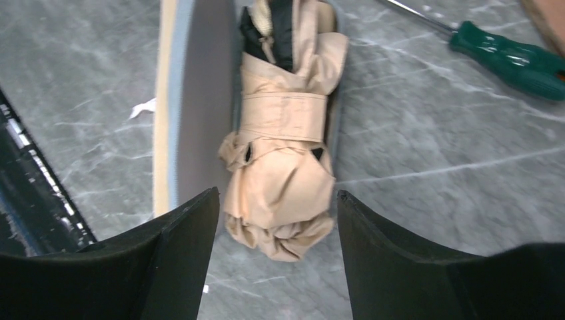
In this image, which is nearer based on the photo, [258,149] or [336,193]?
[258,149]

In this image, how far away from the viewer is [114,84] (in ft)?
0.87

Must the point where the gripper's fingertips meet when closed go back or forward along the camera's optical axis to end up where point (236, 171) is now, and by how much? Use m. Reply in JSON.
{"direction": "forward", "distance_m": 0.048}

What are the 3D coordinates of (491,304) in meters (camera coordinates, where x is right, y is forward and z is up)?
(0.028, 0.039, -0.020)

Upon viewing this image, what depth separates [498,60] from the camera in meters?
0.20

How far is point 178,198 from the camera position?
0.17 metres

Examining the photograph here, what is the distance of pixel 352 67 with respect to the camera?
0.23m

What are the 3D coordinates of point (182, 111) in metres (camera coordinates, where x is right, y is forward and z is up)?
(-0.059, 0.163, 0.026)

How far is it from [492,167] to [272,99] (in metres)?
0.18

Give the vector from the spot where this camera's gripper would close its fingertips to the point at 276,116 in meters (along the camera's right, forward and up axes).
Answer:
(-0.001, 0.035, 0.045)

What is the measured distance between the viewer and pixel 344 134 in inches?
9.34

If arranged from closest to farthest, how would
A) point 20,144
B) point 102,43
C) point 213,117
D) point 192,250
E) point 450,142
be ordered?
point 192,250, point 213,117, point 450,142, point 102,43, point 20,144

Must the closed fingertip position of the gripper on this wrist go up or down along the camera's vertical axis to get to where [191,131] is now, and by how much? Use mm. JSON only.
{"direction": "up", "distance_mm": 35}

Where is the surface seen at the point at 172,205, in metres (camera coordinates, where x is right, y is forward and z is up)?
(-0.068, 0.169, -0.027)

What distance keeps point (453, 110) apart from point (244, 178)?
0.548ft

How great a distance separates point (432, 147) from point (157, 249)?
0.700 ft

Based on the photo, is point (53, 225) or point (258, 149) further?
point (53, 225)

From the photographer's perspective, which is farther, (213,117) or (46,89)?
(46,89)

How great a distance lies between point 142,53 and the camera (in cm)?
25.7

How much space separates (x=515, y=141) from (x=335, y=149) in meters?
0.14

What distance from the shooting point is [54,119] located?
280 millimetres

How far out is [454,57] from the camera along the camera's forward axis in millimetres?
218

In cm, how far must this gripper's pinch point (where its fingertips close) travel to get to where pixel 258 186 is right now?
3.9

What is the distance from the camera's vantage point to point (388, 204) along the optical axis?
238 mm

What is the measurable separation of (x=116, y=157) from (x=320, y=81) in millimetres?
211

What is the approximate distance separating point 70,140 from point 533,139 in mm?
402

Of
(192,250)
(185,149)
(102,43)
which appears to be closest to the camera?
(192,250)
